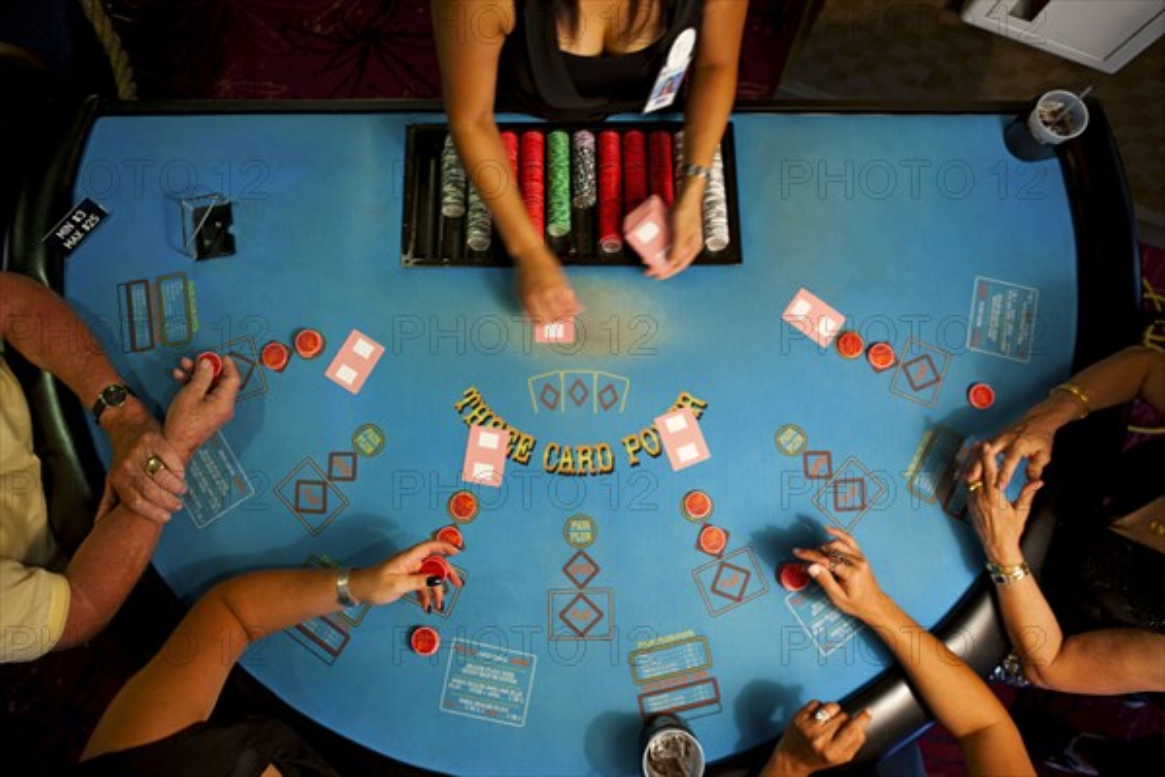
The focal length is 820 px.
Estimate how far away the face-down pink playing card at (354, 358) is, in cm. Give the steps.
Opposite edges: (370, 337), (338, 385)
True size ≈ 13.2 cm
Size in pixels = √((370 − 338)² + (385 − 337)²) = 58 px
Distance = focal length × true size ÷ size in pixels = 820 × 13.2 ÷ 58 = 186.6 cm
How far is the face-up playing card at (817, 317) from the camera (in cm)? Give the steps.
Opposite edges: (789, 301), (837, 334)
True size ≈ 13.5 cm
Size in pixels = √((837 − 789)² + (334 − 301)²) = 58 px
Distance = focal length × true size ÷ size in pixels = 820 × 13.5 ÷ 58 = 190.9 cm
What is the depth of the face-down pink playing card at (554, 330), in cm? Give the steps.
Opposite edges: (533, 334), (575, 331)
True size ≈ 9.7 cm
Size in pixels = √((575 − 533)² + (334 − 331)²) = 42 px
Distance = focal length × true size ÷ size in pixels = 820 × 9.7 ÷ 42 = 189.4 cm
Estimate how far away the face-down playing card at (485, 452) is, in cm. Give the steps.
Opposite edges: (491, 427), (480, 486)
True size ≈ 13.2 cm
Size in pixels = √((491 − 480)² + (486 − 427)²) = 60 px
Distance = focal length × true size ÷ size in pixels = 820 × 13.2 ÷ 60 = 180.4 cm
